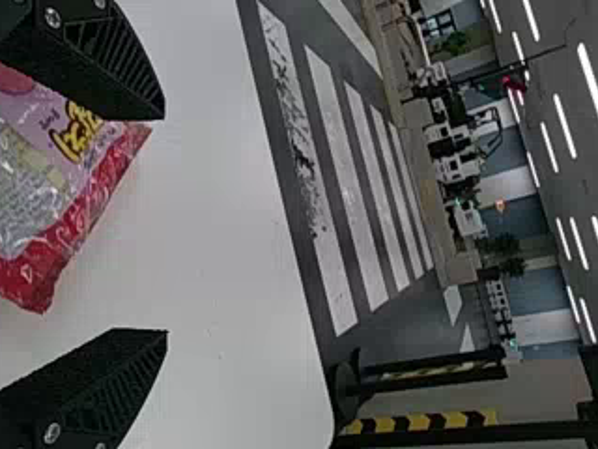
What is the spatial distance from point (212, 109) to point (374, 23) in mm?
6902

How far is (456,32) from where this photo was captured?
1427.0 cm

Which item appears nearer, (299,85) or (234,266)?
(234,266)

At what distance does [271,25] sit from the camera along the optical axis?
9.287ft

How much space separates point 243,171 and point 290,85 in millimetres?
2486

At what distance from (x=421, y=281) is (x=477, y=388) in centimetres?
266.2

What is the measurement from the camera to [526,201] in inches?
544.11

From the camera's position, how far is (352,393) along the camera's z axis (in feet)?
7.485

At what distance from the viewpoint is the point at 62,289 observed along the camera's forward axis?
299mm

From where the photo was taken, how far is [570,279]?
11.559m

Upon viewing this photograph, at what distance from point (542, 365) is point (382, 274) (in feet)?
4.826

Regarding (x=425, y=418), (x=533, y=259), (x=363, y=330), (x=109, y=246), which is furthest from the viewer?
(x=533, y=259)

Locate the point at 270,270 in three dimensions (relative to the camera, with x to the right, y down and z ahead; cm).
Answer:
(-3.8, 6.1, 54.6)

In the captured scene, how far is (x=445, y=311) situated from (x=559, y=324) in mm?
10205

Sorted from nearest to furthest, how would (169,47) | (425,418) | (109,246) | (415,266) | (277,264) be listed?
1. (109,246)
2. (169,47)
3. (277,264)
4. (425,418)
5. (415,266)

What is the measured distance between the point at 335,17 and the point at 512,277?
12722mm

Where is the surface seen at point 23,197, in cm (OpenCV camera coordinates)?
(-19.3, -1.9, 29.0)

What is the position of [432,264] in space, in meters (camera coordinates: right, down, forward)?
(2.016, 0.607, 6.040)

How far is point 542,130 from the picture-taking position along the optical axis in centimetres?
946.0

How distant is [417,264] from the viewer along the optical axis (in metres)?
5.117

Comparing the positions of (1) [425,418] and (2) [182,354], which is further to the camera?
(1) [425,418]

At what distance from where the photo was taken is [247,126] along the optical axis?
593mm
